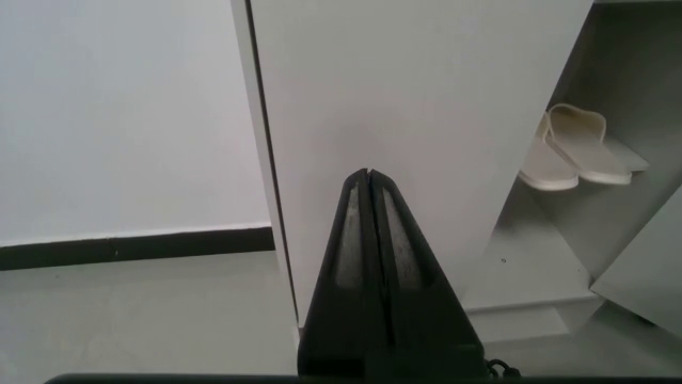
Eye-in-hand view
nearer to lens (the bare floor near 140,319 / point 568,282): point 568,282
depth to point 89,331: 64.1 cm
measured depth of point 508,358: 61.7 cm
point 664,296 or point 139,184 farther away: point 139,184
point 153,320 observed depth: 65.5 cm
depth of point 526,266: 59.0 cm
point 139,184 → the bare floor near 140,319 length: 25.6 cm
